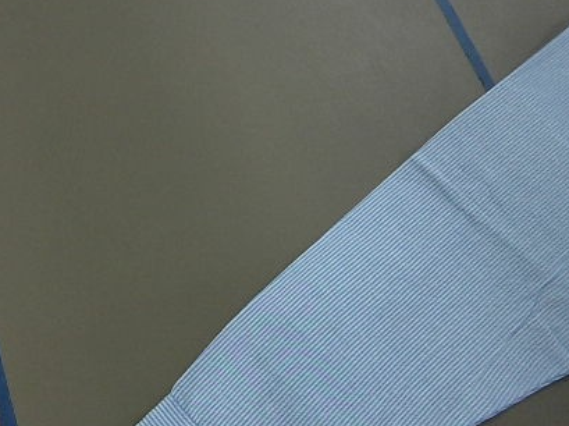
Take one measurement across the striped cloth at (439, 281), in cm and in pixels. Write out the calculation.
Actual span ≈ 16.2 cm
Edges: (370, 196), (530, 393)
Span in the image = √((530 - 370)² + (393 - 196)²) = 254 px
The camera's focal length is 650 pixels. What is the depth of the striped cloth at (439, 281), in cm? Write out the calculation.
Distance from the camera = focal length × actual span / span in the image = 650 × 16.2 / 254 = 41.5 cm
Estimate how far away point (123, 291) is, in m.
0.42
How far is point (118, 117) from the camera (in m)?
0.47
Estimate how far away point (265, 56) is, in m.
0.49
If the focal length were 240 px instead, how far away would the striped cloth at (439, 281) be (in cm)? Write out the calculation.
Distance from the camera = focal length × actual span / span in the image = 240 × 16.2 / 254 = 15.3 cm
